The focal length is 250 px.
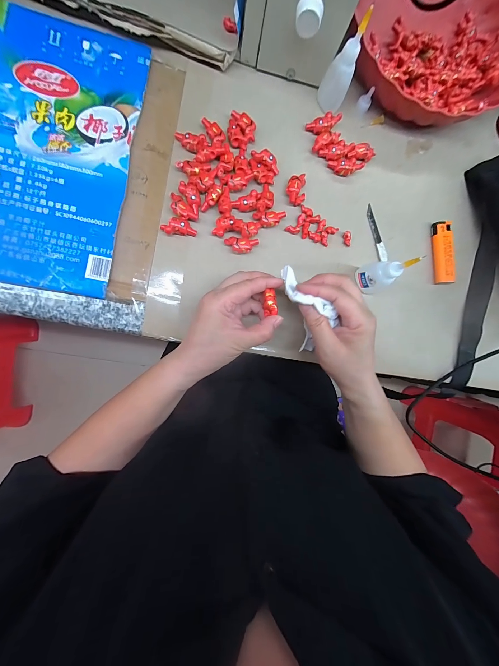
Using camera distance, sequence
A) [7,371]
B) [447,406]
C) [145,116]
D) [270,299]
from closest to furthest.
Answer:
[270,299], [145,116], [7,371], [447,406]

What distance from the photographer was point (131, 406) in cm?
26.2

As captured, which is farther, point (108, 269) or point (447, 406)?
point (447, 406)

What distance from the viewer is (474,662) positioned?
136 millimetres

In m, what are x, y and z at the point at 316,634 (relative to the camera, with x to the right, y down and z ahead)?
(0.034, 0.154, 0.128)

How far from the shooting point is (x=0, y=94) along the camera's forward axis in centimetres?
26.4

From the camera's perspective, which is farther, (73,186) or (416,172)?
(416,172)

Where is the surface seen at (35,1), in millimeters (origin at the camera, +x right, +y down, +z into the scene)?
(-230, -356, 270)

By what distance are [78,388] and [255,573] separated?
3.866 feet

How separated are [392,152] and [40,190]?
1.410 feet

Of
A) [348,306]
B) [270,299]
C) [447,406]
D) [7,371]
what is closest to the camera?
[348,306]

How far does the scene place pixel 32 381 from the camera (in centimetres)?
92.3

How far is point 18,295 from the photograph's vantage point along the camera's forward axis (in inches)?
10.74

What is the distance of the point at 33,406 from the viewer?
953 millimetres

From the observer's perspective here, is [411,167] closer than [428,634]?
No

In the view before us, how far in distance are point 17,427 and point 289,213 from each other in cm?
120.0

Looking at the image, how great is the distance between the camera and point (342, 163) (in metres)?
0.312

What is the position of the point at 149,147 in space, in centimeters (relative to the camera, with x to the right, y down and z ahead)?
(-11.5, -21.3, 28.8)

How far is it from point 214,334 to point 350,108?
34.3cm

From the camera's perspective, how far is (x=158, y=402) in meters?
0.259

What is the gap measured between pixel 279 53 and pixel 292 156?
111 millimetres

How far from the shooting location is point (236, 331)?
0.245 metres

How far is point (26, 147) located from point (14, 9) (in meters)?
0.146
